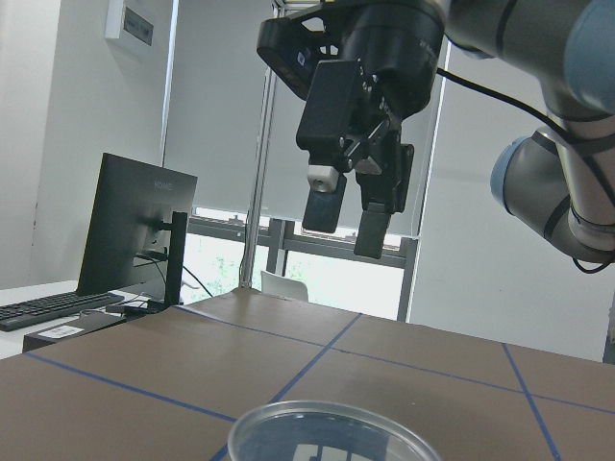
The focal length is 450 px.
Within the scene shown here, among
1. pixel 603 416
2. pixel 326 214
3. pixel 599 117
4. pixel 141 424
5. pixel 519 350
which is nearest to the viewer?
pixel 326 214

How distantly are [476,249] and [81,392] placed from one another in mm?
2095

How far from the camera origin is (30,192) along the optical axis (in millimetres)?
2065

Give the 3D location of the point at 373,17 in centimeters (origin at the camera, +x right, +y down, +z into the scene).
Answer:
(4.6, -15.2, 31.5)

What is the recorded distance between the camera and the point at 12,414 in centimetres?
52.5

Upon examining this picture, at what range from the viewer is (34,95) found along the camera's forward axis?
2.049 meters

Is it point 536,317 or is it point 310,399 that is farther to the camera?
point 536,317

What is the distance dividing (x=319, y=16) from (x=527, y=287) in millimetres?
2251

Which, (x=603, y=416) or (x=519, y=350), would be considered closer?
(x=603, y=416)

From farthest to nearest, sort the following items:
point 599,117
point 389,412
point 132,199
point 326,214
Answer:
point 132,199 → point 389,412 → point 599,117 → point 326,214

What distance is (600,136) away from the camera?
38.9 centimetres

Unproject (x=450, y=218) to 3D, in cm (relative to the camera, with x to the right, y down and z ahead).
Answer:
(75.7, -7.4, 236.9)

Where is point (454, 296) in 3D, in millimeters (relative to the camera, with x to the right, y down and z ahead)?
(772, 337, 2352)

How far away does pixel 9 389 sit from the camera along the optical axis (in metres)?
0.582

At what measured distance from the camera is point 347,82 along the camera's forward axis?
0.881 ft

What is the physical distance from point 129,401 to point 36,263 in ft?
6.012

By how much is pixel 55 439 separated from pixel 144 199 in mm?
731

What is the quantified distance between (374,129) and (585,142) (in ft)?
0.754

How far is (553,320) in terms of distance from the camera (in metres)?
2.216

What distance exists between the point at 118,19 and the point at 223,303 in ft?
6.160

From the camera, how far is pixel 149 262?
1.211m

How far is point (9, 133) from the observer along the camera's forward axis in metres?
2.078

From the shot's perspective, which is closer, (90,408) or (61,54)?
(90,408)
